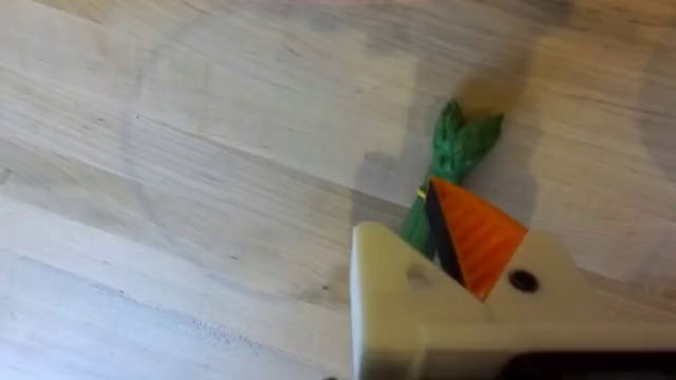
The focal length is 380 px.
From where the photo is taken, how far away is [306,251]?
0.858ft

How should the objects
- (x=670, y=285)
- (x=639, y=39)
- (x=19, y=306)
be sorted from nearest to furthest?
(x=639, y=39)
(x=670, y=285)
(x=19, y=306)

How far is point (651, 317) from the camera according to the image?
0.784ft

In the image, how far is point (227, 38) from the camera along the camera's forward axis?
24.0cm

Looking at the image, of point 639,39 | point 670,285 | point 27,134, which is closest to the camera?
point 639,39

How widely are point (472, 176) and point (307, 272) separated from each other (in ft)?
0.411

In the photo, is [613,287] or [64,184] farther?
[64,184]

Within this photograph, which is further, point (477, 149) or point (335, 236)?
point (335, 236)

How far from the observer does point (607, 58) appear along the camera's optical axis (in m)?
0.213

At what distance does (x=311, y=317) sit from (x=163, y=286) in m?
0.111

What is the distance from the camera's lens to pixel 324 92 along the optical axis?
238 millimetres

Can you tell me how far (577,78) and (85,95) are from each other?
309 mm

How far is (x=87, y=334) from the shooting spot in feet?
0.986

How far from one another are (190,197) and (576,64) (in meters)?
0.251

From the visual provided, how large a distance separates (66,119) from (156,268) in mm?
121

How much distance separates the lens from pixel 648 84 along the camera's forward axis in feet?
0.700

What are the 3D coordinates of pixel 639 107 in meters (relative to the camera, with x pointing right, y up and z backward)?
(0.171, 0.049, -0.216)

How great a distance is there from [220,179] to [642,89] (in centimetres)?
25.8

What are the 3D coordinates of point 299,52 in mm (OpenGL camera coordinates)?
(-22, 87, -235)

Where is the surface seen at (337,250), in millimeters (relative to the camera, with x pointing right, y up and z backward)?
(2, -38, -258)

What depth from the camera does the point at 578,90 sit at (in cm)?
21.8

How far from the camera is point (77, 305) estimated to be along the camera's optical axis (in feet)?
0.972
